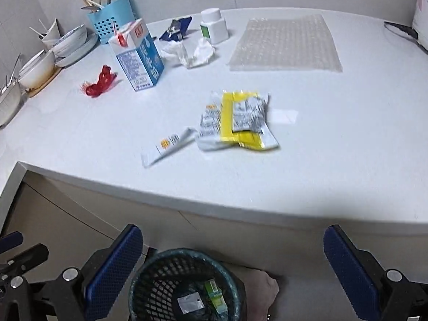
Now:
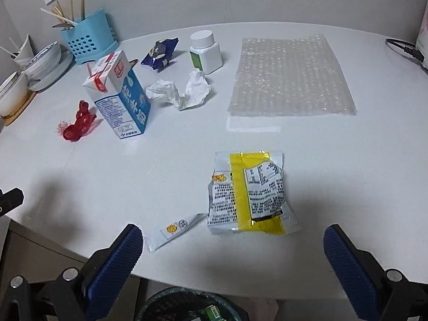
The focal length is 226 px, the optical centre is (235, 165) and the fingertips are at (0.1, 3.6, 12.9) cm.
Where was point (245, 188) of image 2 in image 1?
[232, 113]
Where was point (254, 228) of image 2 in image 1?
[234, 139]
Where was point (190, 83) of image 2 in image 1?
[198, 48]
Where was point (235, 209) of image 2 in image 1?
[220, 126]
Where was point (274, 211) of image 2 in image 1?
[254, 130]
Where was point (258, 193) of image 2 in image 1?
[241, 115]
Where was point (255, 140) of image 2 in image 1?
[248, 85]
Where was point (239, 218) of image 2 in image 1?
[222, 132]
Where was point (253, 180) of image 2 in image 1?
[239, 108]
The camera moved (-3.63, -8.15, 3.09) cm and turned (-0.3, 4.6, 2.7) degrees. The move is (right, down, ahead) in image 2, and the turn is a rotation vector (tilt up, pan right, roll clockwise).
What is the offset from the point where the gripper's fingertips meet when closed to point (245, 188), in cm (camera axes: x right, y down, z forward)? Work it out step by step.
Same point in image 1: (232, 113)
Lens distortion: small
Without the rotation = (232, 113) rotated by (0.3, -4.6, -2.7) degrees = (211, 112)
Disparity in y = 112 - 188 = -76 px
Pixels from centre = 112 - 165 = -53 px
Depth = (focal length * move down - pixels from centre * move ahead) / disparity = (226 * (-8.15) - (-53) * 3.09) / (-76) = (-1841.9 - (-163.77)) / (-76) = -1678.13 / (-76) = 22.1 cm
Right of the camera = (x - centre x) * depth / focal length = (245 - 235) * 22.1 / 226 = 1.0 cm
Down from the camera = (y - centre y) * depth / focal length = (188 - 165) * 22.1 / 226 = 2.2 cm
Offset = (right, down, depth) - fingertips = (1.0, 2.2, 22.1) - (0.1, 3.6, 12.9) = (0.9, -1.4, 9.2) cm
Between the fingers? no
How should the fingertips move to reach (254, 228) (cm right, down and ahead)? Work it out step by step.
Same point in image 1: (234, 139)
Lens distortion: small
Without the rotation = (234, 139) rotated by (0.3, -4.6, -2.7) degrees = (215, 138)
Disparity in y = 138 - 228 = -90 px
Pixels from centre = 138 - 165 = -27 px
Depth = (focal length * move down - pixels from centre * move ahead) / disparity = (226 * (-8.15) - (-27) * 3.09) / (-90) = (-1841.9 - (-83.43)) / (-90) = -1758.47 / (-90) = 19.5 cm
Right of the camera = (x - centre x) * depth / focal length = (254 - 235) * 19.5 / 226 = 1.6 cm
Down from the camera = (y - centre y) * depth / focal length = (228 - 165) * 19.5 / 226 = 5.4 cm
Offset = (right, down, depth) - fingertips = (1.6, 5.4, 19.5) - (0.1, 3.6, 12.9) = (1.5, 1.8, 6.6) cm
Between the fingers? no
